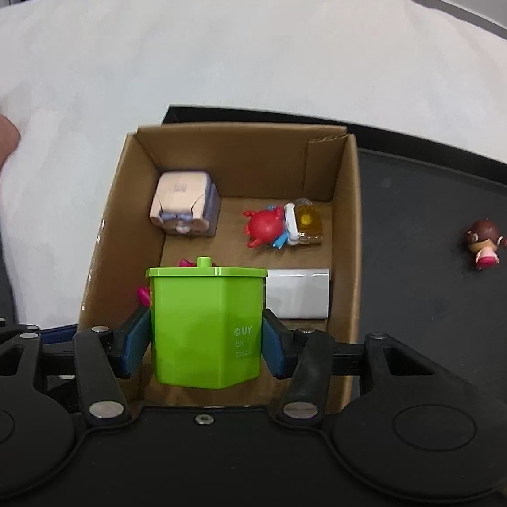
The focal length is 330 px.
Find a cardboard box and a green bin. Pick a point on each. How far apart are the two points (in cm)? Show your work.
Cardboard box: pixel (260, 166), depth ≈ 24.0 cm
Green bin: pixel (206, 310), depth ≈ 11.9 cm
Offset across the image ≈ 8.9 cm
Depth offset = 24.0 - 11.9 = 12.1 cm
Total distance = sqrt(offset across the image^2 + depth offset^2) = sqrt(8.9^2 + 12.1^2) = 15.0 cm
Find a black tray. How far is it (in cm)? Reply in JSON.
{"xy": [481, 323], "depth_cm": 21.3}
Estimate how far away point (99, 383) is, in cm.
6.8
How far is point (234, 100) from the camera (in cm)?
35.5
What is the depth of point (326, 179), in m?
0.235
